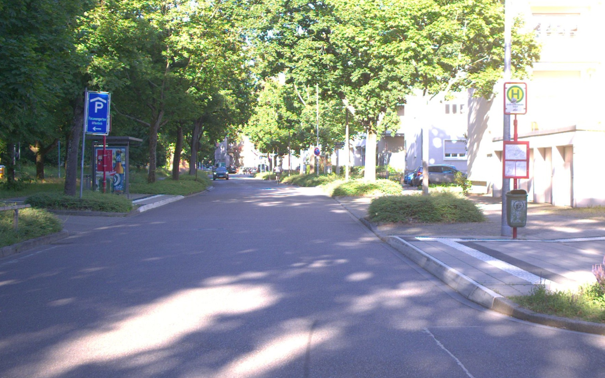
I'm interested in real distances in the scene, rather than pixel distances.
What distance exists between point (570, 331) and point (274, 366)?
3.35 metres

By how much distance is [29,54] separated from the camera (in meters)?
23.8

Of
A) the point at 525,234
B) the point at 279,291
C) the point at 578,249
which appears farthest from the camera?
the point at 525,234

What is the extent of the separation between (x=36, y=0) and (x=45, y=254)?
25.5ft

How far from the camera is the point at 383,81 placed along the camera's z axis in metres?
51.9

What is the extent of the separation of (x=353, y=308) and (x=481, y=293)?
1.73 m

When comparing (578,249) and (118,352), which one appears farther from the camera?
(578,249)

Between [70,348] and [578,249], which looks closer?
[70,348]

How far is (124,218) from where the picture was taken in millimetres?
31246

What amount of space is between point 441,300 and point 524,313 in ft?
5.41

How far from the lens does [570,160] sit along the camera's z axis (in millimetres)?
37458

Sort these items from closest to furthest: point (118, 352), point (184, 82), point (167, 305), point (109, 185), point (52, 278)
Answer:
1. point (118, 352)
2. point (167, 305)
3. point (52, 278)
4. point (109, 185)
5. point (184, 82)

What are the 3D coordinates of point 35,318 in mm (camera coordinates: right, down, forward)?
(-2620, 1257, 11511)

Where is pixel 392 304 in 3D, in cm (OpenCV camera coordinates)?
(98, 125, 1275)

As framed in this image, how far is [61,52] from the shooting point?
2653cm

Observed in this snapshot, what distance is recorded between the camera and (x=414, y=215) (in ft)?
95.8

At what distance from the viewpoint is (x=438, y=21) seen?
3124 cm

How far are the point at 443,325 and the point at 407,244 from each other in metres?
11.0

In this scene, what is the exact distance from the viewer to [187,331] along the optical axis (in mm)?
10521

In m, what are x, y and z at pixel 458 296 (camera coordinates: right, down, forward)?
(1.81, 1.24, 13.58)

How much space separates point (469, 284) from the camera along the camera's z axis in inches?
558

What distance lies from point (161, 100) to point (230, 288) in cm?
4482

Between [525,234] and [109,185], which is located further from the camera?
[109,185]
